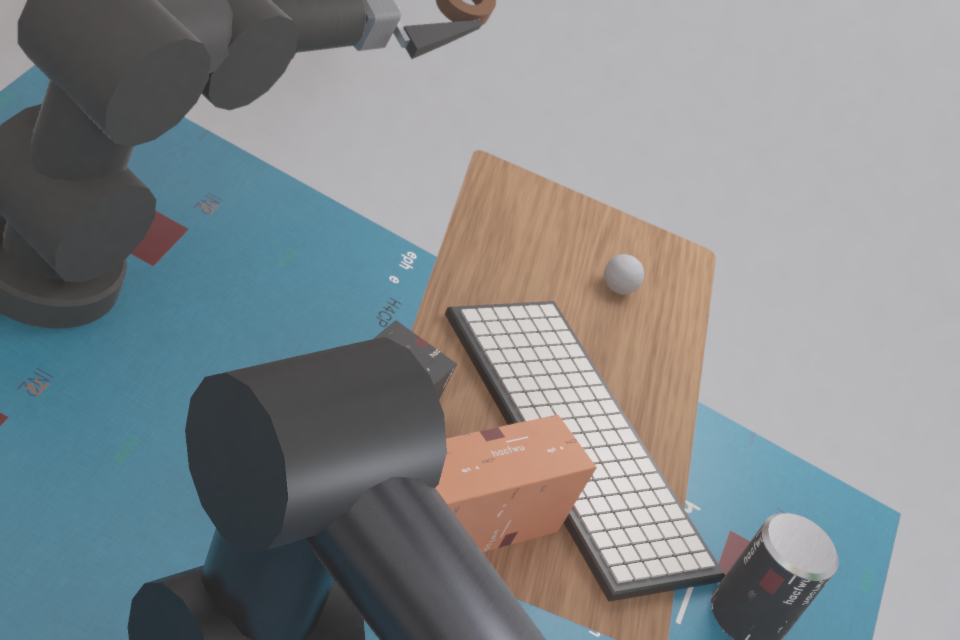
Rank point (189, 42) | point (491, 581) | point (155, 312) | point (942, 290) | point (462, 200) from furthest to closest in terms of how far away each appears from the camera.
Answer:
1. point (942, 290)
2. point (462, 200)
3. point (155, 312)
4. point (189, 42)
5. point (491, 581)

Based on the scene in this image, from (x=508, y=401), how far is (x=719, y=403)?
1.276 m

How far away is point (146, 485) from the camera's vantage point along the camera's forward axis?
1.436 metres

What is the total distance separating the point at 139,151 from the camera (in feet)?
5.731

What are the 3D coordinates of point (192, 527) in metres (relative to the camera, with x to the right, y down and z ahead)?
(-0.235, 0.170, 1.422)

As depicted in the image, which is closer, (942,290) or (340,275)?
(340,275)

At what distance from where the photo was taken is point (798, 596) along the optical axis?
1507mm

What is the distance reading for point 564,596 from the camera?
152.0 centimetres

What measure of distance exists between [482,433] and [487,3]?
51.5 centimetres

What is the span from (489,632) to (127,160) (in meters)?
0.606

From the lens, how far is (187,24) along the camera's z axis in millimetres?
1469

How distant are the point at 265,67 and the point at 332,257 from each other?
0.213 m

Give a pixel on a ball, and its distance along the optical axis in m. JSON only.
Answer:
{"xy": [624, 274], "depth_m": 1.842}

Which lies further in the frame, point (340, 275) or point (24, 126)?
point (340, 275)

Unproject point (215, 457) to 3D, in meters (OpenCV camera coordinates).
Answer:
(-0.159, 0.083, 1.048)

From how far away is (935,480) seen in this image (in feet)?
9.655

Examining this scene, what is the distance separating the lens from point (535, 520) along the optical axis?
5.022ft

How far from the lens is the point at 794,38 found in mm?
3950
